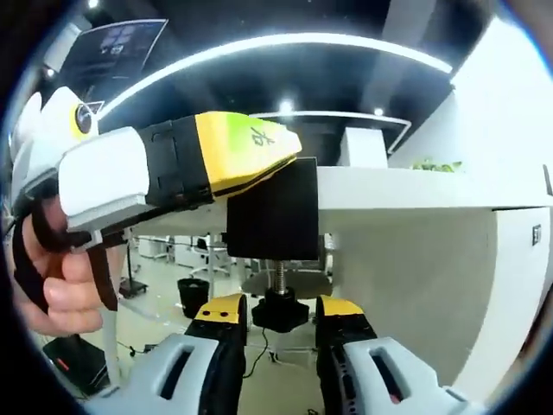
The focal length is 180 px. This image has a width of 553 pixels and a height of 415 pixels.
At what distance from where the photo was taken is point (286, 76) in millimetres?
2327

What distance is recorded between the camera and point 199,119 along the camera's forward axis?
0.161ft

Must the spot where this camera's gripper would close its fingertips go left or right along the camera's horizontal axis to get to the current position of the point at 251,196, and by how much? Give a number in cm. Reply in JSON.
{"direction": "left", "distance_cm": 2.9}

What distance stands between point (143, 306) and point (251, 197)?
179.9cm

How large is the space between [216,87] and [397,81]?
303.3cm

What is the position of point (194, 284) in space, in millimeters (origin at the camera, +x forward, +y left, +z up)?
(1244, 722, -614)

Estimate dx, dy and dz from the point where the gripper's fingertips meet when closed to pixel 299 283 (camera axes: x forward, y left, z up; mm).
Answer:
(877, -72, -382)

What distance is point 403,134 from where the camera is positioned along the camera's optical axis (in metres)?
3.085

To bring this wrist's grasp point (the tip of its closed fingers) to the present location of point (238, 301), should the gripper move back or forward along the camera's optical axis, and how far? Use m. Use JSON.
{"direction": "back", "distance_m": 0.038}

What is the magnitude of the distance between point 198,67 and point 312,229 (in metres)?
3.122

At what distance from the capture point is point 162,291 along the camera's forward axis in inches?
59.46

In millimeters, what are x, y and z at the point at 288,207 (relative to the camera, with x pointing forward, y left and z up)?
(92, -2, 0)

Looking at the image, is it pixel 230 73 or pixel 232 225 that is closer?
pixel 232 225

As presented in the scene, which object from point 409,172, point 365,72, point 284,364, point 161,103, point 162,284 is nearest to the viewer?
point 409,172

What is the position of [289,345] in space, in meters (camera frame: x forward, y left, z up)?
(0.858, -0.028, -0.810)

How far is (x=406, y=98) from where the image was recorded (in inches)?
91.82

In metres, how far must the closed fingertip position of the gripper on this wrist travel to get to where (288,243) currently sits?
0.055

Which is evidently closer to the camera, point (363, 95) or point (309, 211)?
point (309, 211)

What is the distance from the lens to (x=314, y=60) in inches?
77.77

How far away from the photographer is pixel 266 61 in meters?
2.019

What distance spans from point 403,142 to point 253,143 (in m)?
4.453

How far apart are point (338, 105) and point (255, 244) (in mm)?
3571

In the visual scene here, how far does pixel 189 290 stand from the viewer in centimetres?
115.9

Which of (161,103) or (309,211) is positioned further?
(161,103)

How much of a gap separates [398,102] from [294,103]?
200.8 centimetres

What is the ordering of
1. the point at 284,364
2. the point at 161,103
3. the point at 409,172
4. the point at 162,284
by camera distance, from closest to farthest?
the point at 409,172
the point at 284,364
the point at 162,284
the point at 161,103

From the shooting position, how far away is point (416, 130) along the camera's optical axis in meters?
2.659
